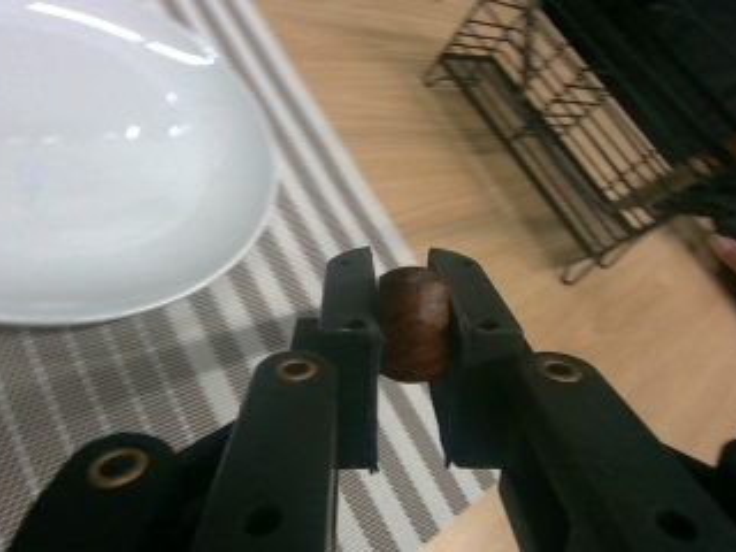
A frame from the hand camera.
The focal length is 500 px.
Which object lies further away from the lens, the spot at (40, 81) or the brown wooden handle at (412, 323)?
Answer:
The spot at (40, 81)
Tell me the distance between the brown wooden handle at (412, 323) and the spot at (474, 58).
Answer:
0.460 meters
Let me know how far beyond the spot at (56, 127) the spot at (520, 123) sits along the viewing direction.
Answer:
0.250 meters
